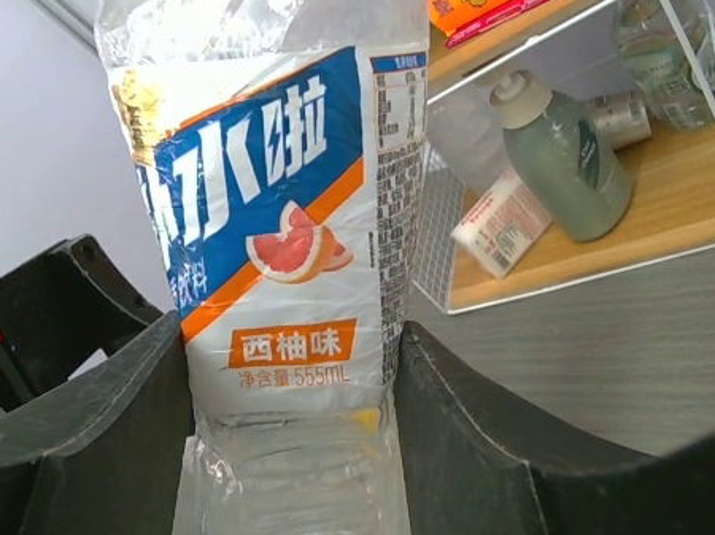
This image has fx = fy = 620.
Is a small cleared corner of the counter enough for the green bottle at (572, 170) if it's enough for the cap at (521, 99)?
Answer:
No.
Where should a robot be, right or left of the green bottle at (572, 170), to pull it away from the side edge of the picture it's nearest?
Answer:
Left.
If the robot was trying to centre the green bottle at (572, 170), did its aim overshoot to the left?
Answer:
Yes.
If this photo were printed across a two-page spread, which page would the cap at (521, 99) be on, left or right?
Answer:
Right.
